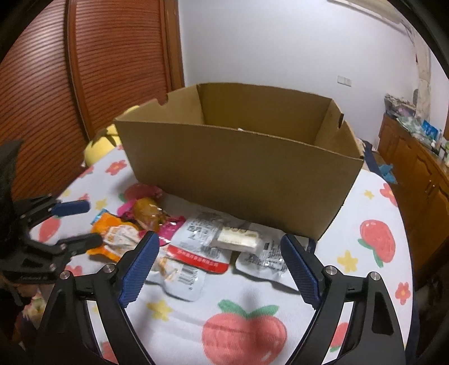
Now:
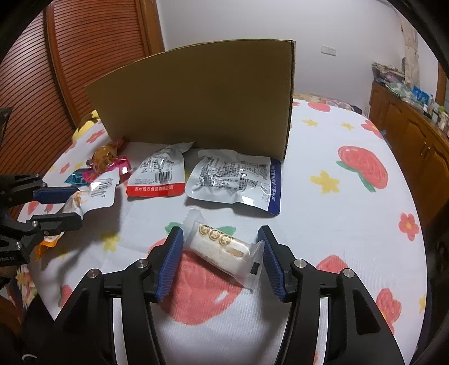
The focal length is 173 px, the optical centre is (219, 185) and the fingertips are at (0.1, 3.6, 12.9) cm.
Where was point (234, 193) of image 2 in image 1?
[276, 272]
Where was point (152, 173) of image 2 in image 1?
[200, 243]
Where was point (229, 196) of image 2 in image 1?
[272, 273]
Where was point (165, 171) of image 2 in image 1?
[214, 247]
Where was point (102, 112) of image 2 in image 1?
[133, 153]
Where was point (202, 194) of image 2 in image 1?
[249, 269]
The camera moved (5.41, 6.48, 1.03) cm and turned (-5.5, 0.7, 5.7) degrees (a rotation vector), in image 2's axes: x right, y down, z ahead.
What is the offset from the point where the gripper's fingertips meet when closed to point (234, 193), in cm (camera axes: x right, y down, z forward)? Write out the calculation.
In image 1: (276, 272)
Lens distortion: too large to triangulate
Depth ≈ 14.1 cm
Right of the camera = (x − centre x) × depth / focal length = (234 − 219) × 14.1 / 173 = 1.2 cm
Down from the camera = (y − centre y) × depth / focal length = (193 − 185) × 14.1 / 173 = 0.7 cm
Offset = (right, down, depth) − fingertips = (1.2, 0.7, 14.1) − (0.1, 3.6, 12.9) = (1.1, -2.9, 1.2) cm
Between the fingers? no
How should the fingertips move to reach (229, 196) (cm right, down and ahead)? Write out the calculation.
In image 1: (272, 273)
Lens distortion: too large to triangulate
Depth ≈ 14.2 cm
Right of the camera = (x − centre x) × depth / focal length = (229 − 219) × 14.2 / 173 = 0.8 cm
Down from the camera = (y − centre y) × depth / focal length = (196 − 185) × 14.2 / 173 = 0.9 cm
Offset = (right, down, depth) − fingertips = (0.8, 0.9, 14.2) − (0.1, 3.6, 12.9) = (0.7, -2.7, 1.3) cm
Between the fingers? no
